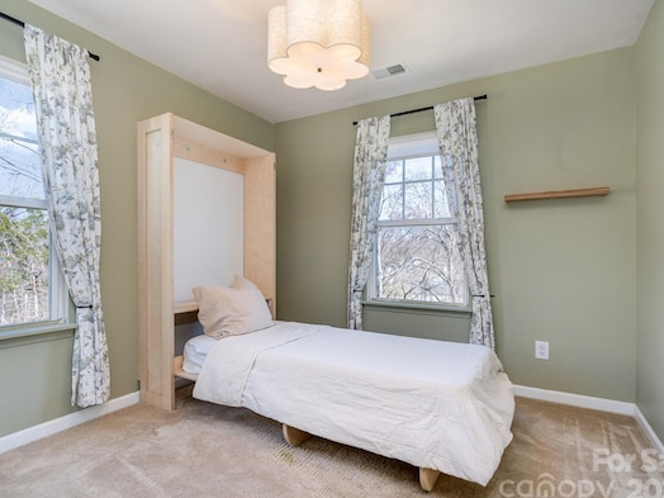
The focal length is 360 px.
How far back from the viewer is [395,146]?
346 cm

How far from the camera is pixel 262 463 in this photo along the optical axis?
1.92 m

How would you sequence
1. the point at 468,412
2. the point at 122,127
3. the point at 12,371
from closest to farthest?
the point at 468,412
the point at 12,371
the point at 122,127

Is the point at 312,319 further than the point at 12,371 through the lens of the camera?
Yes

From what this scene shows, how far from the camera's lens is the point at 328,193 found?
3.78 meters

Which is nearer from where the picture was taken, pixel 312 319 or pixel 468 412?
pixel 468 412

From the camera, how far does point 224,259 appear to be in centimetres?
343

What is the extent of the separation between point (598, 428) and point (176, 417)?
9.15ft

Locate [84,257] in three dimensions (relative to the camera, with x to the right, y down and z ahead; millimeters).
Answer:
(-1587, 58, 2238)

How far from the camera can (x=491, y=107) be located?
305cm

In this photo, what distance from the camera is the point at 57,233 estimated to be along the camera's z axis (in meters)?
2.14

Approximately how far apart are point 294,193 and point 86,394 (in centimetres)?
261

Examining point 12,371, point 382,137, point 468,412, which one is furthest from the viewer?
point 382,137

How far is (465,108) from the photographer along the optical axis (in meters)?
3.04

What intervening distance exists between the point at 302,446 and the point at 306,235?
2.23 metres

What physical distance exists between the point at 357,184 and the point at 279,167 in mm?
1096

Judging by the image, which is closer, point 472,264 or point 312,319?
point 472,264

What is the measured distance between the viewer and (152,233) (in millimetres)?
2615

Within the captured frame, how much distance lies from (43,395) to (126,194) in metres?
1.41

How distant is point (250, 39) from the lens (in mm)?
2526

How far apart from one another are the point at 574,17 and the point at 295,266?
3016 mm

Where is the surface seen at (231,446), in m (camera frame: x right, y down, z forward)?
(-0.60, 1.17, 2.08)

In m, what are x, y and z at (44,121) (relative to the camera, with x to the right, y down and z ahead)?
(-1.73, -0.77, 2.10)
